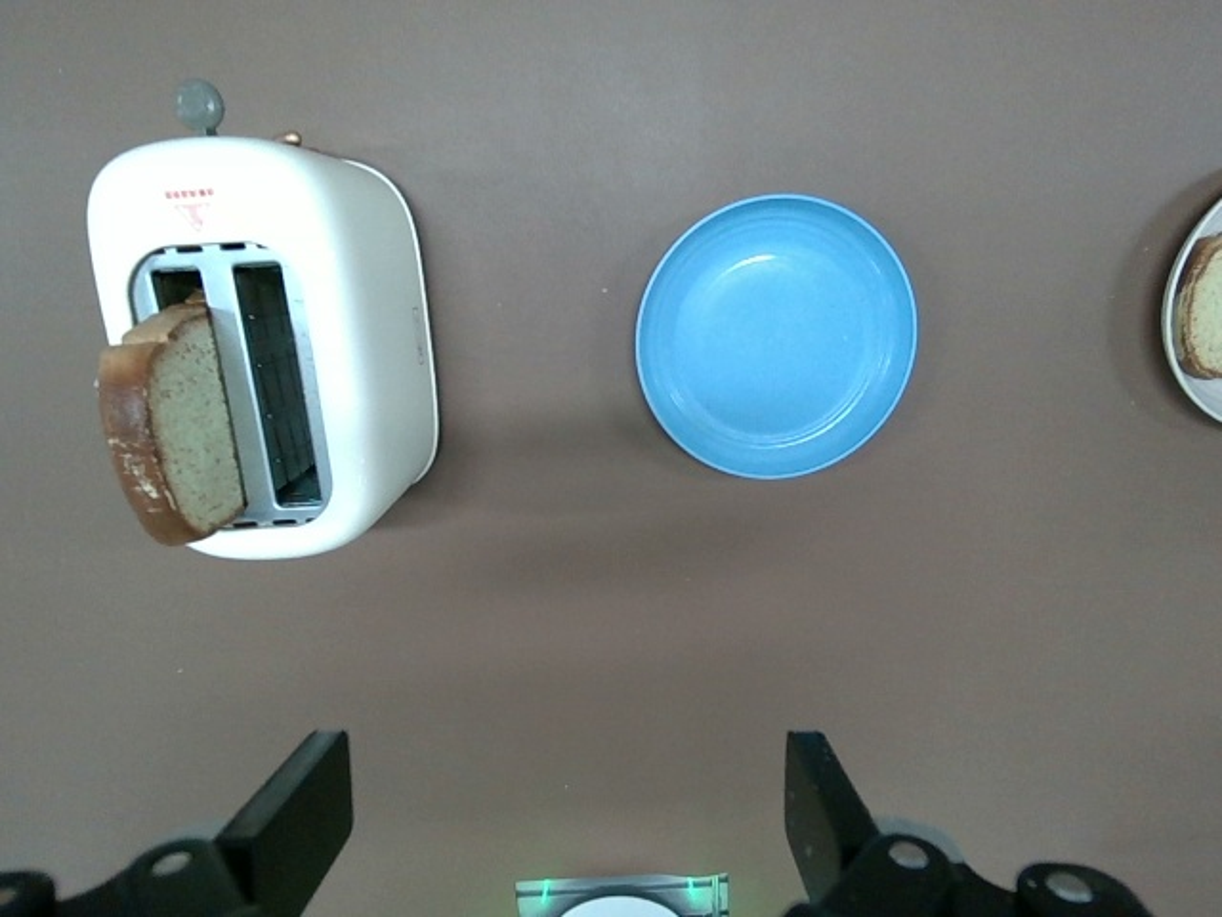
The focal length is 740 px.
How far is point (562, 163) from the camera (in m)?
0.505
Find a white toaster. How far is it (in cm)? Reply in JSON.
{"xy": [365, 344], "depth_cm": 39.5}
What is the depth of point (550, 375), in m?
0.545
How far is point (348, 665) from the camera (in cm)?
60.7
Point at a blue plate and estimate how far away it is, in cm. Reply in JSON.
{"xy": [778, 335], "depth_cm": 53.5}
